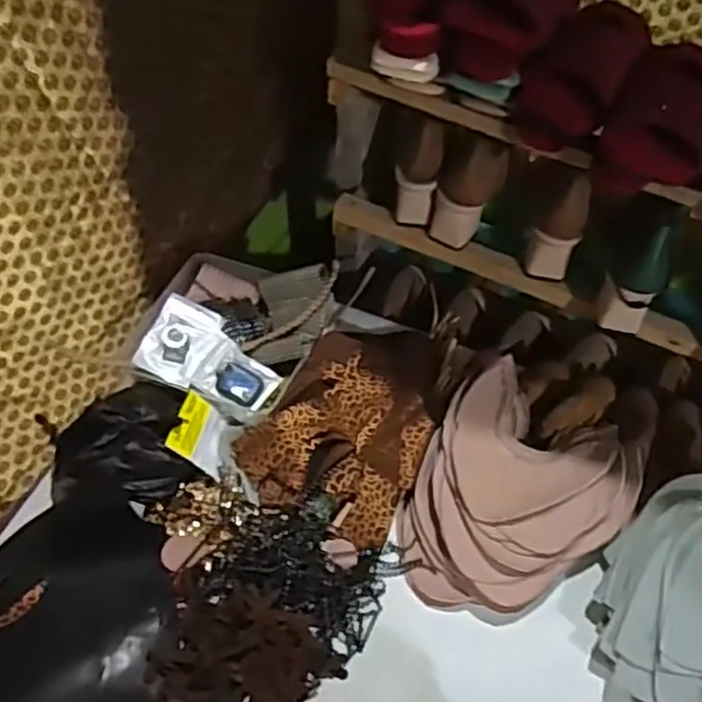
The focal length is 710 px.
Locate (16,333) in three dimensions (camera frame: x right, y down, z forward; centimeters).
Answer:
(-36.5, -1.9, 77.3)

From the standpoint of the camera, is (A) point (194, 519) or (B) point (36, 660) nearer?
(B) point (36, 660)

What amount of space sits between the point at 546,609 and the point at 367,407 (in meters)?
0.274

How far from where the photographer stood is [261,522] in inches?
28.58

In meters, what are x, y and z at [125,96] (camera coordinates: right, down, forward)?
(-0.246, -0.278, 0.775)

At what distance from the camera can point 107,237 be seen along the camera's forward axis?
84.3 centimetres

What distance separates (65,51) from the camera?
0.675 meters

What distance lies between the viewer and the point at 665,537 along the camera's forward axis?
2.296ft

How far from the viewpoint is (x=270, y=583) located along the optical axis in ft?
2.230

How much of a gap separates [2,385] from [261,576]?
1.191 ft

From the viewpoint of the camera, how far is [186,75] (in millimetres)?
846

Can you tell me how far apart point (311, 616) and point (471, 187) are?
0.484 meters

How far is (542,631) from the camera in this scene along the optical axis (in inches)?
27.70

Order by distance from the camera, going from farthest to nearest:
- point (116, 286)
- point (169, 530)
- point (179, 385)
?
point (116, 286)
point (179, 385)
point (169, 530)

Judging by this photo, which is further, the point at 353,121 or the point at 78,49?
the point at 353,121

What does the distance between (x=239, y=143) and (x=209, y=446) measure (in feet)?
1.553

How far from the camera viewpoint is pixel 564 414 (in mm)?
797

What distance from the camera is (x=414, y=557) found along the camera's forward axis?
73.7 cm

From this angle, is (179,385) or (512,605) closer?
(512,605)

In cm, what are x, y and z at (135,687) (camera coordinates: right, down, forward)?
(-19.7, 30.7, 64.6)

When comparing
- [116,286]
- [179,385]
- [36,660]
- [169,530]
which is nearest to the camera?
[36,660]

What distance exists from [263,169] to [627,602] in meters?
0.779

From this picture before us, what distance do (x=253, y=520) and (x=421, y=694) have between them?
23.2cm
